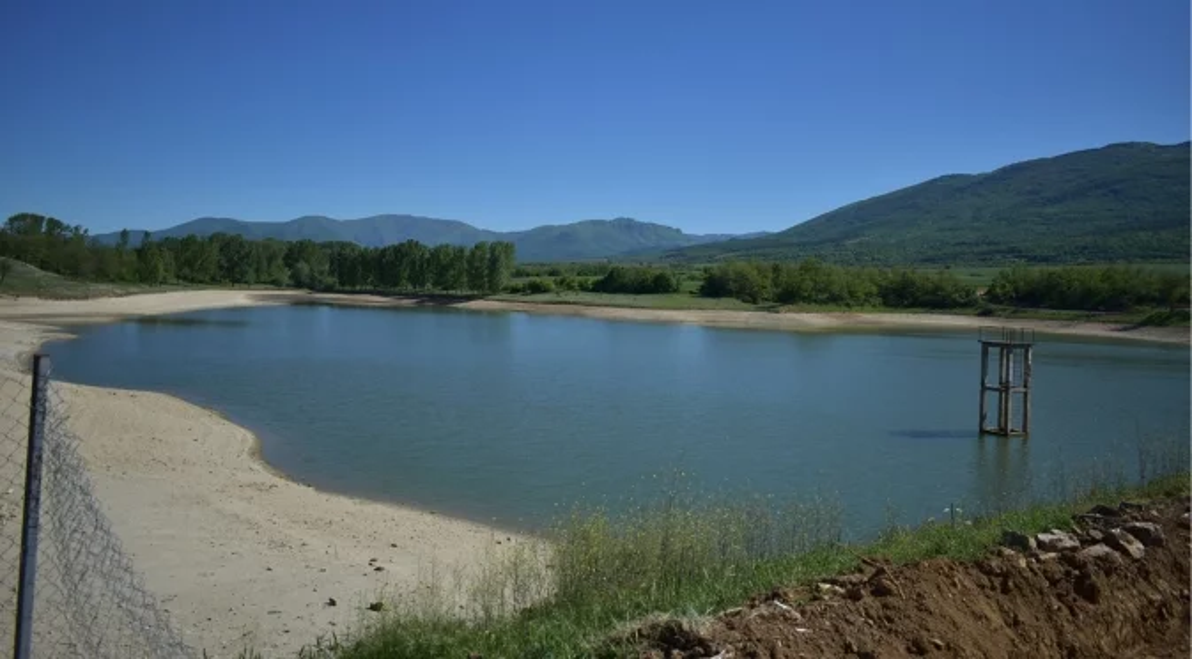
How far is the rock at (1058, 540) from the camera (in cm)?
705.5
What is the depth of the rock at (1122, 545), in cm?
693.2
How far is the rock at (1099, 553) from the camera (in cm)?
667.6
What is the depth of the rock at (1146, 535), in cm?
713.3
